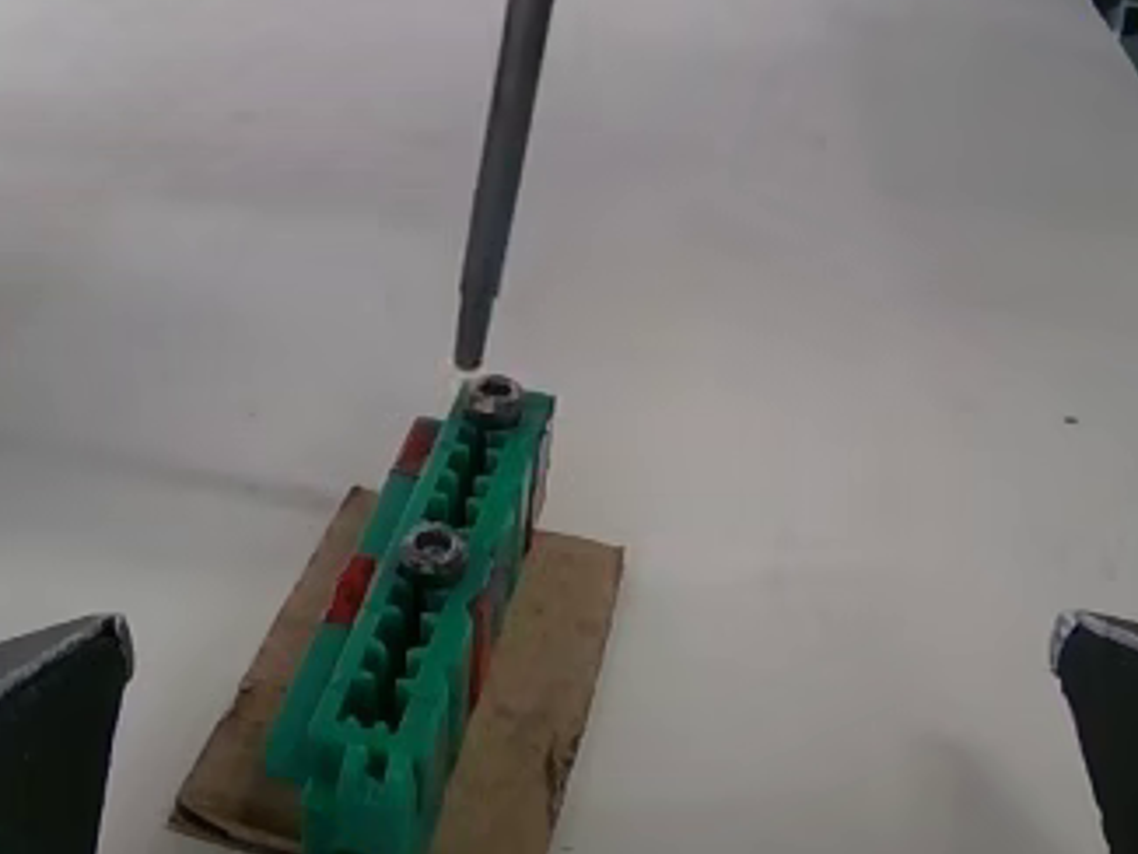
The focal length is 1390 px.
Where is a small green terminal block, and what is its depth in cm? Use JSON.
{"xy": [369, 729], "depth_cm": 10.0}
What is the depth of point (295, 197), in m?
0.180
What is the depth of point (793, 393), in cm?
15.4
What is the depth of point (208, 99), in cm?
20.0
